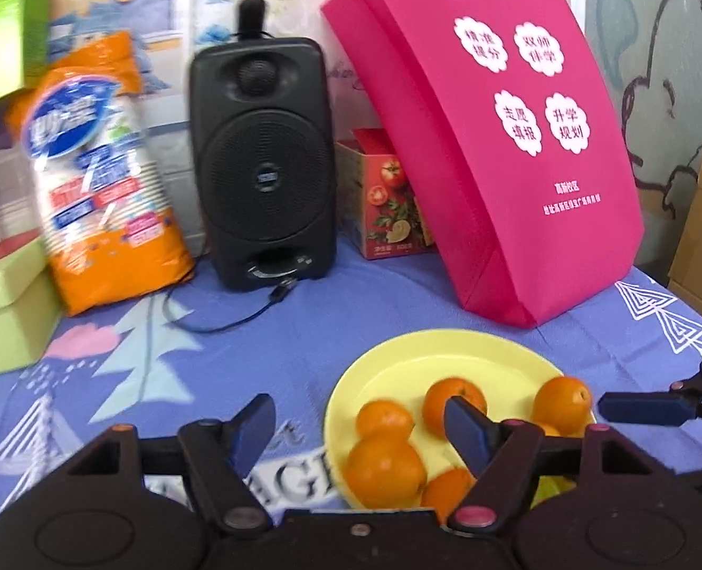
Q: Tell me how far it is between pixel (x=56, y=391) and pixel (x=570, y=445).
1) 10.5 cm
2) 36.6 cm
3) 19.5 cm
4) 5.6 cm
A: 2) 36.6 cm
Q: Give me the range from the camera to pixel (x=62, y=75).
1) 27.3 cm
2) 50.2 cm
A: 1) 27.3 cm
Q: Need depth of pixel (x=438, y=122) from the camera.
1) 32.5 cm
2) 19.3 cm
A: 1) 32.5 cm
Q: How far is pixel (x=127, y=524) to pixel (x=62, y=75)?
1) 42.2 cm
2) 67.0 cm
A: 1) 42.2 cm
